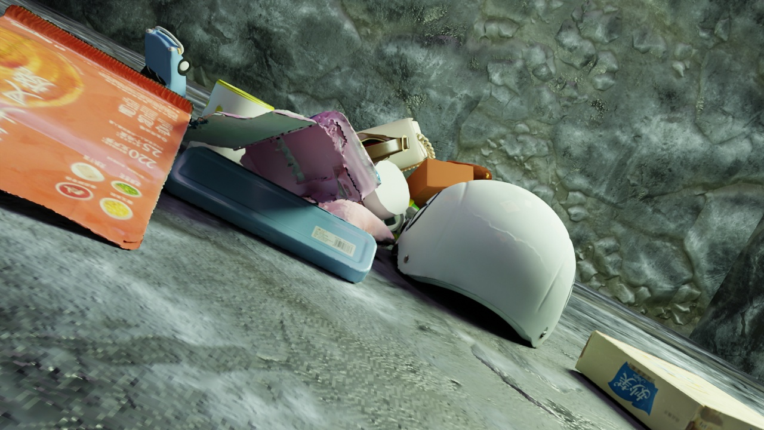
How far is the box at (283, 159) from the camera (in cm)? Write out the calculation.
Endpoints: (183, 139), (362, 144)
True size ≈ 18.2 cm
Size in the image = √((362 − 183)² + (144 − 139)²) = 179 px
Focal length ≈ 550 px
Depth = focal length × true size / size in the image = 550 × 18.2 / 179 = 55.9 cm
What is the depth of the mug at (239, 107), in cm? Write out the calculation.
Endpoints: (245, 91), (215, 152)
True size ≈ 9.2 cm
Size in the image = √((245 − 215)² + (152 − 91)²) = 68 px
Depth = focal length × true size / size in the image = 550 × 9.2 / 68 = 74.4 cm
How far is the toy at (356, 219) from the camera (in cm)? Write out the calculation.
Endpoints: (326, 202), (392, 243)
True size ≈ 9.6 cm
Size in the image = √((392 − 326)² + (243 − 202)²) = 78 px
Depth = focal length × true size / size in the image = 550 × 9.6 / 78 = 67.7 cm
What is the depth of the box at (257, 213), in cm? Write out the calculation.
Endpoints: (174, 163), (372, 263)
True size ≈ 22.1 cm
Size in the image = √((372 − 174)² + (263 − 163)²) = 222 px
Depth = focal length × true size / size in the image = 550 × 22.1 / 222 = 54.8 cm
